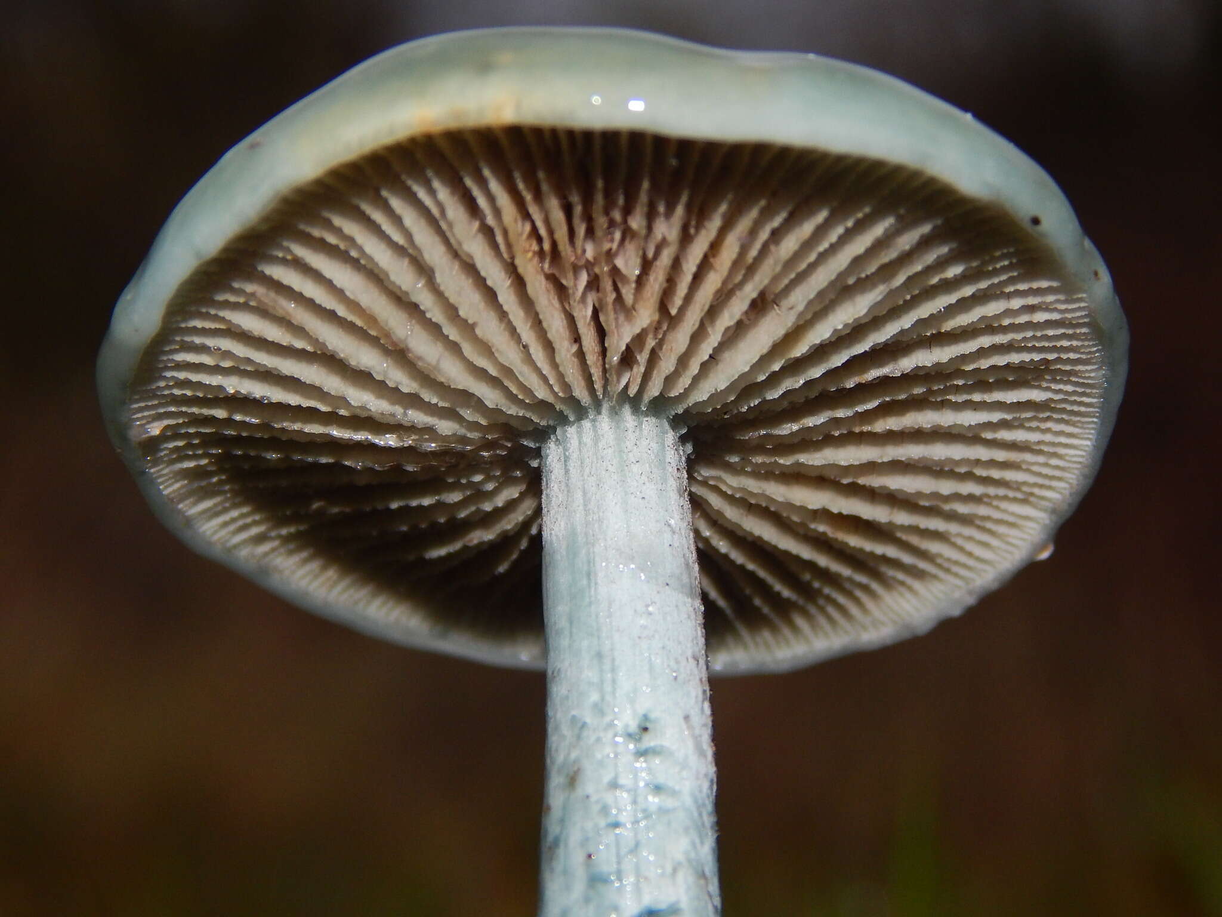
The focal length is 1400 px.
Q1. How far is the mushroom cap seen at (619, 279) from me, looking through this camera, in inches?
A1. 2.1

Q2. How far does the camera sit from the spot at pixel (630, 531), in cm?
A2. 5.7

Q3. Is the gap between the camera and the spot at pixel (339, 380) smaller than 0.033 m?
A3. no

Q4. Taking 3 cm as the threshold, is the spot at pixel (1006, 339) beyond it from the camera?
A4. yes

